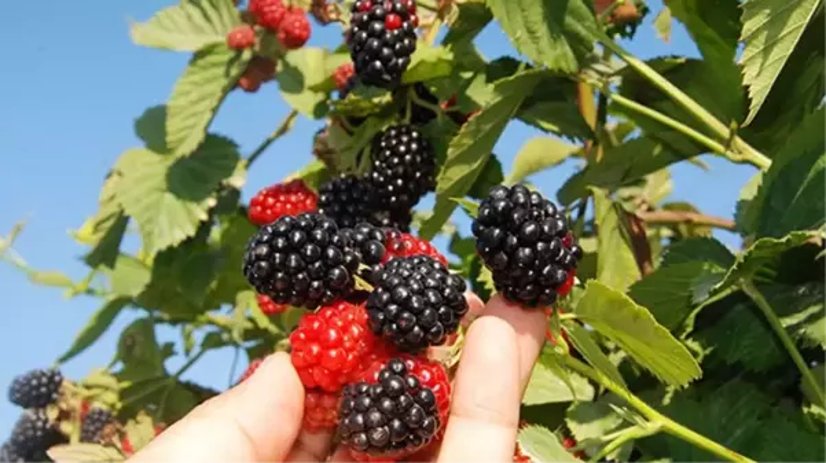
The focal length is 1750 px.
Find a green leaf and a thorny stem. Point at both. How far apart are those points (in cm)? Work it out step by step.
Green leaf: pixel (476, 147), depth ≈ 46.0 cm
Thorny stem: pixel (690, 106), depth ≈ 45.9 cm
Gap in the image plane ≈ 5.7 cm
Depth gap = 46.0 - 45.9 = 0.1 cm
Total distance = sqrt(gap in the image plane^2 + depth gap^2) = sqrt(5.7^2 + 0.1^2) = 5.7 cm
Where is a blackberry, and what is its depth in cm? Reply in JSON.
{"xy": [525, 245], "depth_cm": 37.7}
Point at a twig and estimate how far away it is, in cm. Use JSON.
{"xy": [685, 219], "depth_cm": 53.9}
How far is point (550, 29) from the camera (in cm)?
44.9
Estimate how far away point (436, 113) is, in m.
0.507
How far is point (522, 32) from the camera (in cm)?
44.6
